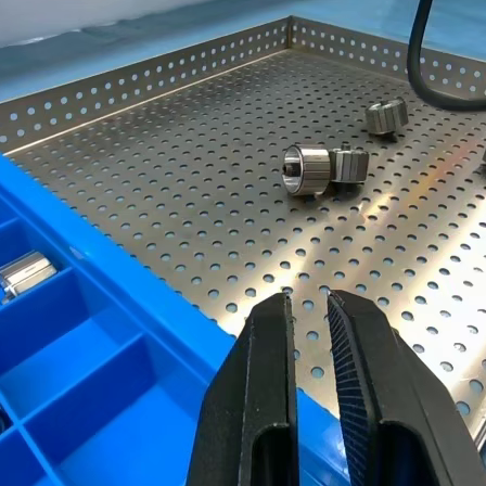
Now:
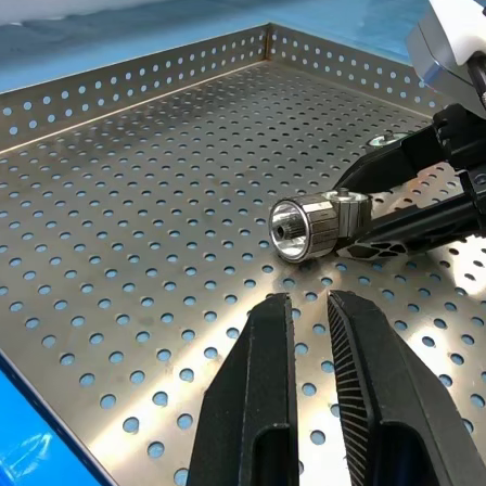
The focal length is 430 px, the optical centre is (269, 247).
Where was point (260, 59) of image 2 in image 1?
[284, 47]
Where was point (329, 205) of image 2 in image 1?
[325, 152]
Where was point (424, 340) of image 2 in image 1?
[398, 248]
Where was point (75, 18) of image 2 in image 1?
[125, 23]
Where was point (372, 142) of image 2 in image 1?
[371, 108]
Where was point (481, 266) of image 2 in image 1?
[454, 199]
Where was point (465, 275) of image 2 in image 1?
[440, 205]
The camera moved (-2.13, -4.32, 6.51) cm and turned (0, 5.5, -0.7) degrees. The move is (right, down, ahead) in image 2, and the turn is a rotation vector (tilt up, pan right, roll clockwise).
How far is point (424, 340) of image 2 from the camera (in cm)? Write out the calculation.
Match in image 1: (398, 248)
Lens distortion: small
With the camera's turn undone = (398, 248) rotated by (0, -5.5, 0.7) degrees = (354, 249)
Disparity in y = 249 - 340 = -91 px
Pixels from centre = 249 - 247 = 2 px
Depth = (focal length * move down - pixels from centre * move ahead) / disparity = (430 * (-4.32) - 2 * 6.51) / (-91) = (-1857.6 - 13.02) / (-91) = -1870.62 / (-91) = 20.6 cm
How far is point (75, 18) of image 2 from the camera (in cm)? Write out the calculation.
Match in image 1: (125, 23)
Lens distortion: small
With the camera's turn undone = (125, 23) rotated by (0, -5.5, 0.7) degrees = (80, 12)
Disparity in y = 12 - 18 = -6 px, too small to triangulate
Depth ~ 55.3 cm
